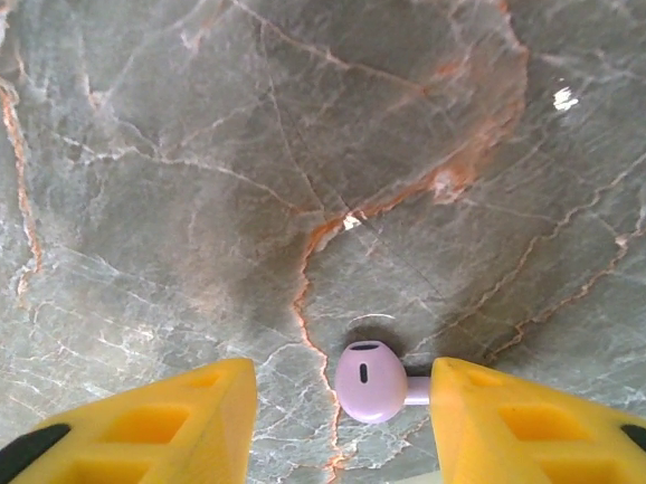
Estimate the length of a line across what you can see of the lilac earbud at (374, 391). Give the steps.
True size ≈ 1.6 cm
Edges: (355, 418), (398, 361)
Size in pixels = √((398 - 355)² + (418 - 361)²) = 71 px
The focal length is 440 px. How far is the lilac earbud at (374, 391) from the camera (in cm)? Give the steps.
Depth = focal length · true size / size in pixels = 440 · 1.6 / 71 = 9.9 cm
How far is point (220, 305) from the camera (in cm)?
9.7
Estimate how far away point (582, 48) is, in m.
0.059
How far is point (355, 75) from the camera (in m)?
0.065
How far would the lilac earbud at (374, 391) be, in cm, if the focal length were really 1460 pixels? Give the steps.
Depth = focal length · true size / size in pixels = 1460 · 1.6 / 71 = 32.9 cm
